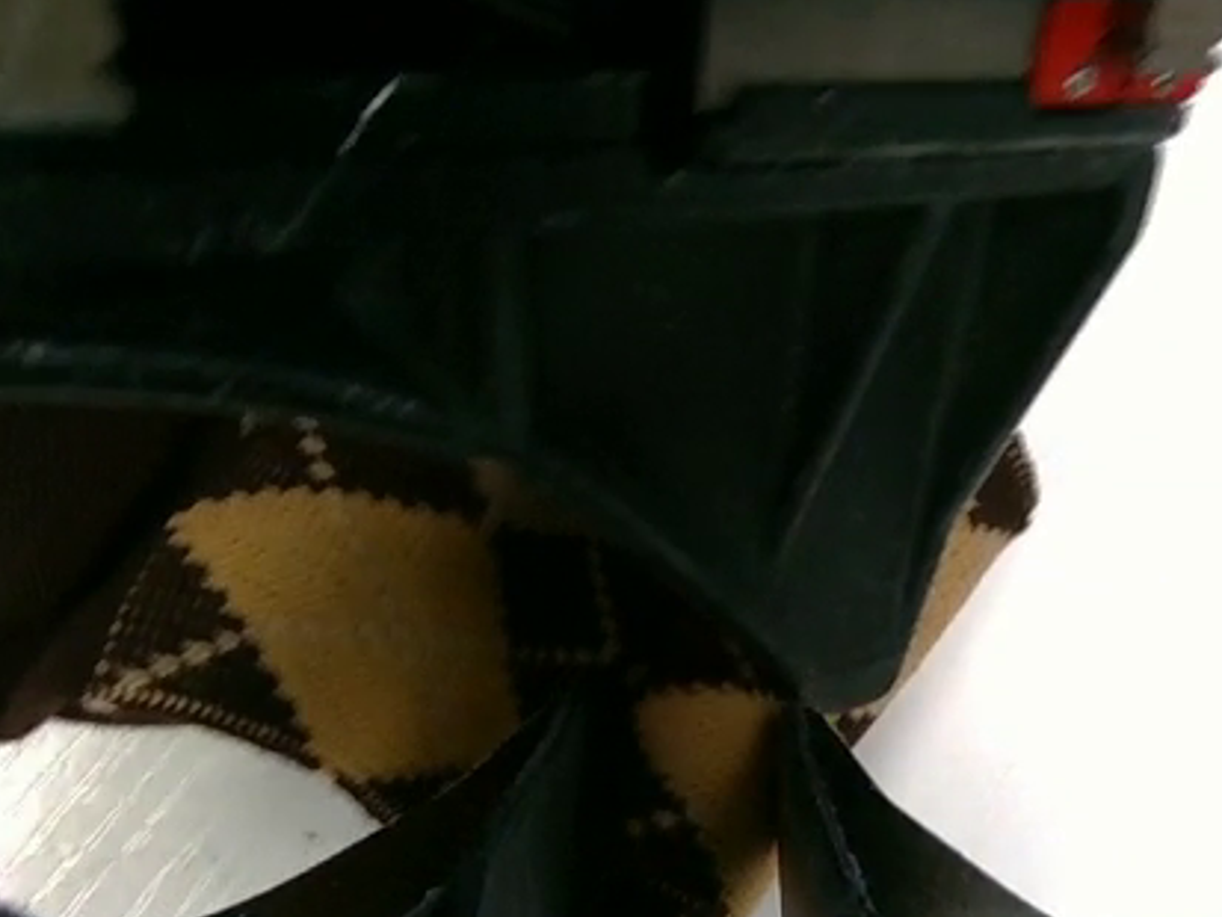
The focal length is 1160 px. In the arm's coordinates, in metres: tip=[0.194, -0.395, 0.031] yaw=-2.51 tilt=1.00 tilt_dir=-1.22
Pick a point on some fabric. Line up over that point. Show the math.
Fabric: at (350, 604)
Spot straight below the gripper: (683, 727)
Offset right in the image: about -0.042 m
Offset up in the image: about 0.014 m
Image right, in the arm's axes = (cos(yaw), sin(yaw)) = (cos(-2.51), sin(-2.51)) = (-0.807, -0.590)
Image up, in the arm's axes = (-sin(yaw), cos(yaw)) = (0.590, -0.807)
Move = offset right * image right + offset up * image up = -0.042 * (-0.807, -0.590) + 0.014 * (0.590, -0.807) = (0.042, 0.013) m
New position = tip + move = (0.194, -0.395) + (0.042, 0.013) = (0.236, -0.382) m
Distance to move = sqrt(0.042^2 + 0.013^2) = 0.044 m
Lined up already (within 0.02 m)? 0.044 >= 0.02, so no
